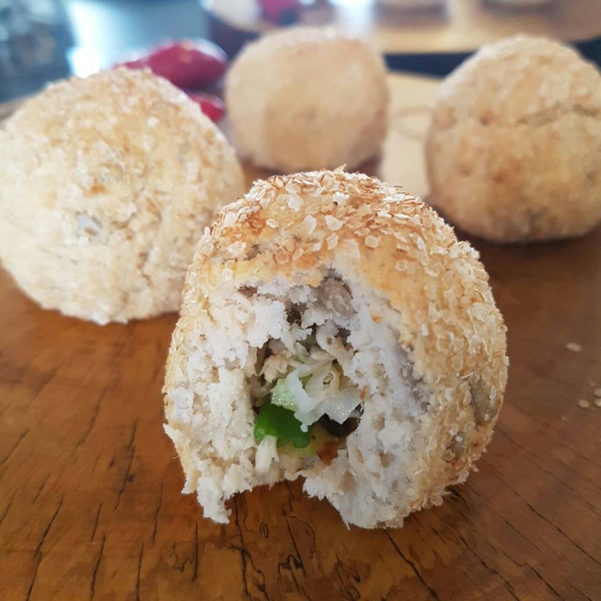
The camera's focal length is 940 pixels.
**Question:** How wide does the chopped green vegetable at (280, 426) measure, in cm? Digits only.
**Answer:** 0.8

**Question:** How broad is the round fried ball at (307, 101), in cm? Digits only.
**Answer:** 5.0

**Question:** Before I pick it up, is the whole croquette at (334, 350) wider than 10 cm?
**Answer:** nope

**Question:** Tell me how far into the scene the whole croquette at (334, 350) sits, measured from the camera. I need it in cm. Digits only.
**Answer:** 16.7

